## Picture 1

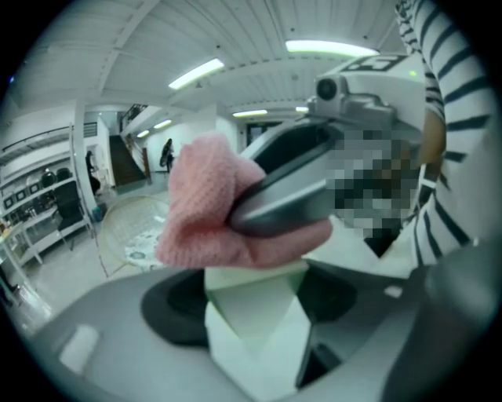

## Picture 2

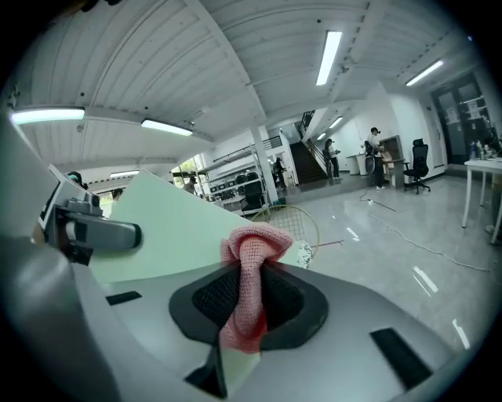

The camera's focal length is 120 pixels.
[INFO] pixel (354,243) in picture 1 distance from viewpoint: 4 feet
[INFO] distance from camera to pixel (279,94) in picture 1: 9 feet
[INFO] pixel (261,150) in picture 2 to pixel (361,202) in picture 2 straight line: 10 feet
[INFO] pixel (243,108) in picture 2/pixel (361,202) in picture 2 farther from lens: pixel (243,108) in picture 2
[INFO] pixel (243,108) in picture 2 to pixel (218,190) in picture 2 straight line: 8 feet
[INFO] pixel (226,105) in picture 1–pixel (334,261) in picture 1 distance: 17 feet
